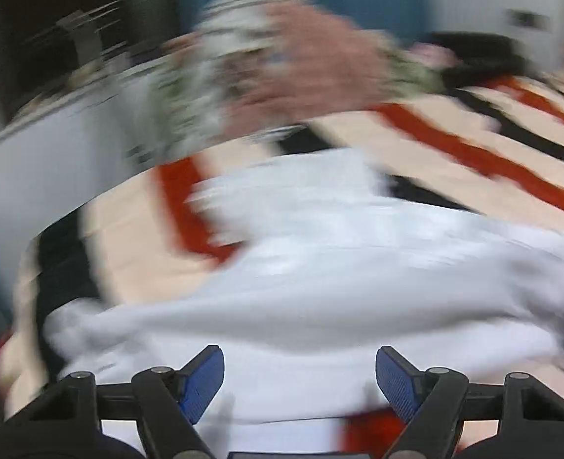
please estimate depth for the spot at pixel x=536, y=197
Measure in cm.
approx. 34.0 cm
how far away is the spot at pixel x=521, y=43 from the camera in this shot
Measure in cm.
approx. 136.7 cm
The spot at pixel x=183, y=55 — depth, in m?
approx. 1.105 m
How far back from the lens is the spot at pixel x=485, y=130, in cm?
approx. 51.3 cm
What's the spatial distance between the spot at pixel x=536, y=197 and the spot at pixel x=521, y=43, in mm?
approx. 1635 mm
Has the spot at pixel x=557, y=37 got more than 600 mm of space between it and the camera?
yes
